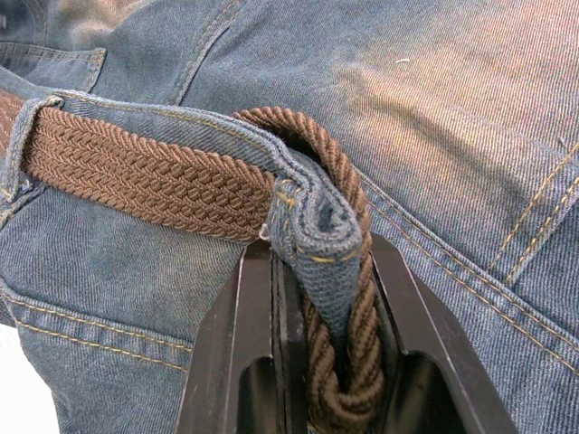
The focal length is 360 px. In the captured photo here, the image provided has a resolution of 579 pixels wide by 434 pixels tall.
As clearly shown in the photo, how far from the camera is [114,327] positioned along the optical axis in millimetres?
104

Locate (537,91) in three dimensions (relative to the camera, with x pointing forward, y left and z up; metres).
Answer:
(0.120, -0.087, 0.042)

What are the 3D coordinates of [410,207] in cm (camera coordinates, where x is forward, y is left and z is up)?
(11.1, -3.9, 0.1)

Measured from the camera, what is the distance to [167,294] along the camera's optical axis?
10.3 cm

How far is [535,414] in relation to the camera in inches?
3.22

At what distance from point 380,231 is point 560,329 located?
53mm

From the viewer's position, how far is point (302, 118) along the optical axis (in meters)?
0.093

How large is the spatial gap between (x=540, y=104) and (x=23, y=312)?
18.3 cm

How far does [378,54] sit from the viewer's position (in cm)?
14.8

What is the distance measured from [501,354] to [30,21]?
351 mm

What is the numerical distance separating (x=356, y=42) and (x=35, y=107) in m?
0.128

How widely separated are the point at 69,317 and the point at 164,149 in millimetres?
60

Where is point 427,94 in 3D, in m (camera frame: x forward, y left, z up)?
(0.132, -0.052, 0.044)

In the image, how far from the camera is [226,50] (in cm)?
17.1

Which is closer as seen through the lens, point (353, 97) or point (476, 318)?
point (476, 318)

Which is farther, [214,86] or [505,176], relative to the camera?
[214,86]

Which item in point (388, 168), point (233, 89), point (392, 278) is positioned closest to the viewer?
point (392, 278)

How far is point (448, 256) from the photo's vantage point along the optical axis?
10.3 centimetres

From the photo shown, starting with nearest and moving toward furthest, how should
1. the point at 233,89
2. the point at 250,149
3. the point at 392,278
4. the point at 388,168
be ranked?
the point at 392,278 → the point at 250,149 → the point at 388,168 → the point at 233,89

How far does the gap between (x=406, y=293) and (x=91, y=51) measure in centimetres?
24.2

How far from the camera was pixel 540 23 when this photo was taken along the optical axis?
135mm

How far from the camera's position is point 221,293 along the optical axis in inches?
2.60

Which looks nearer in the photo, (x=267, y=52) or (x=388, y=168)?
(x=388, y=168)
